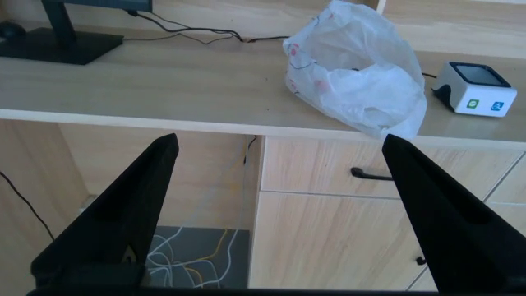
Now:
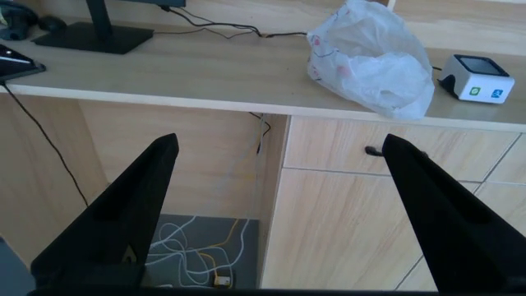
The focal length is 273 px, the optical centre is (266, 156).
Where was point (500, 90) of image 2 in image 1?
[501, 103]
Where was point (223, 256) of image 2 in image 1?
[211, 271]
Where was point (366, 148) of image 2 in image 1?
[352, 169]
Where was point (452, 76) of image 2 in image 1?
[447, 87]
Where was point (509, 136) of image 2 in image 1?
[512, 154]
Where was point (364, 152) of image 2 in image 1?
[350, 174]
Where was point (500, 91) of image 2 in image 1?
[501, 104]
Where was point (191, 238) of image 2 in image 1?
[178, 252]
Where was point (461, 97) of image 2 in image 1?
[457, 110]
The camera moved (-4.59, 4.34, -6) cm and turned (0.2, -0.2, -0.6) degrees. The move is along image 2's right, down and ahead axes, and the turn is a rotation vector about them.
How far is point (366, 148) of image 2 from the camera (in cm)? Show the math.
Same point in image 1: (352, 169)
Lens distortion: small
With the camera's turn undone = (352, 169) rotated by (-0.2, 0.2, 0.6) degrees = (353, 171)
Shift in y = 171 - 148 = 23 px
Pixels from centre = 171 - 156 = 15 px
Depth = (focal length × move down - pixels from centre × move ahead) / shift = (273 × 4.34 - 15 × (-6)) / 23 = (1184.82 - (-90)) / 23 = 1274.82 / 23 = 55.4 cm
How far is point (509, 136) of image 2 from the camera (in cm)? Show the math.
Same point in image 1: (512, 154)
Lens distortion: small
With the camera's turn undone = (512, 154) rotated by (-0.2, 0.2, 0.6) degrees = (514, 158)
Shift in y = 158 - 136 = 22 px
Pixels from centre = 158 - 156 = 2 px
Depth = (focal length × move down - pixels from centre × move ahead) / shift = (273 × 4.34 - 2 × (-6)) / 22 = (1184.82 - (-12)) / 22 = 1196.82 / 22 = 54.4 cm
